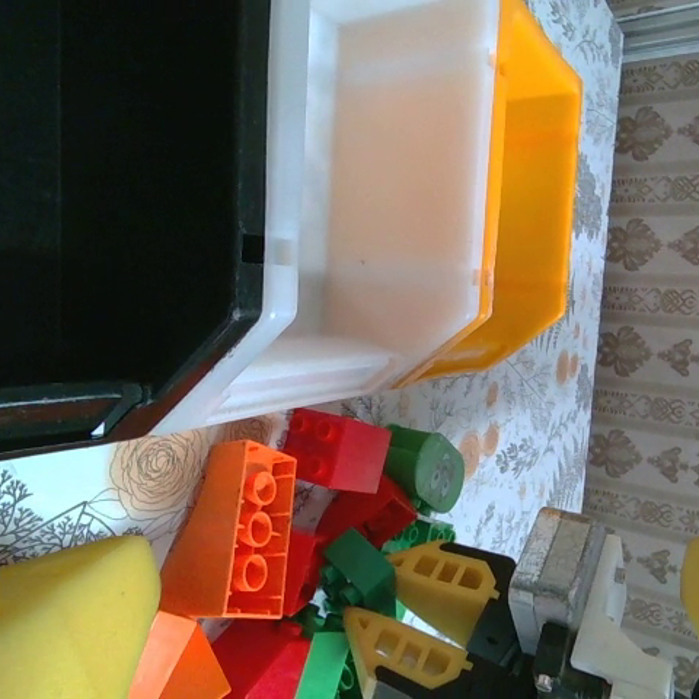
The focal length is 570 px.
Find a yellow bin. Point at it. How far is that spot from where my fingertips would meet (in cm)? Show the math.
Where the fingertips would meet: pixel (436, 558), depth ≈ 9.4 cm
Yellow bin: pixel (539, 91), depth ≈ 32.4 cm
Ahead = object depth − fingertip depth = 32.4 − 9.4 = 23.0 cm
Right of the fingertips ≈ 6.4 cm
Down from the fingertips ≈ -18.3 cm
Distance = √(ahead² + right² + down²) = √(23.0² + 6.4² + (-18.3)²) = 30.1 cm
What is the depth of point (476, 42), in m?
0.230
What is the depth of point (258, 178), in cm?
13.8
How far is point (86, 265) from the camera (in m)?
0.167
